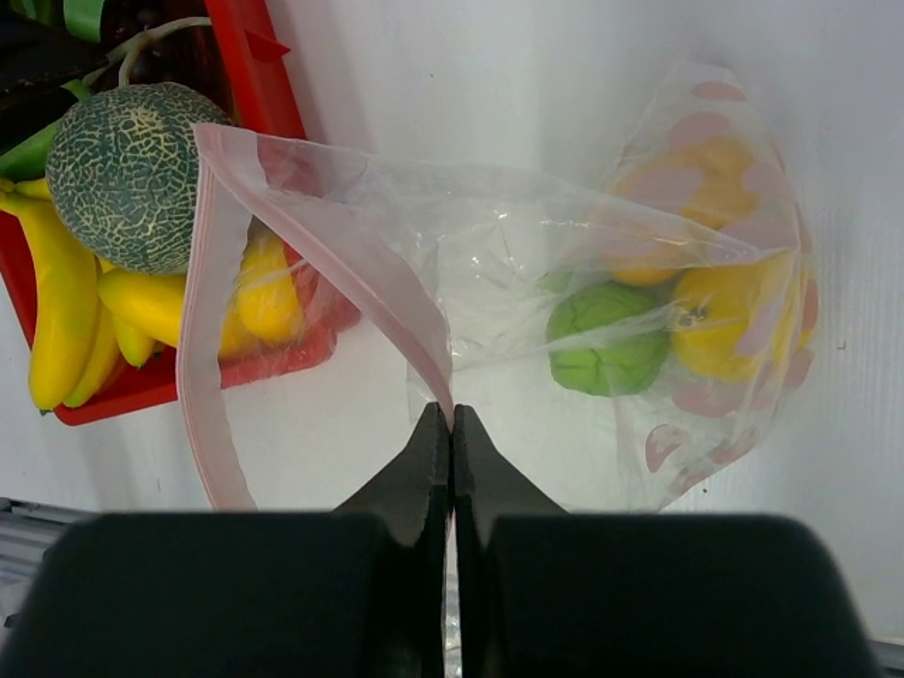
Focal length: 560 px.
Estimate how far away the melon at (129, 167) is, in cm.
32.1
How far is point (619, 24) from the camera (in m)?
0.32
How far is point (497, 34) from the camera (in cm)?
34.8
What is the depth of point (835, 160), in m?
0.30
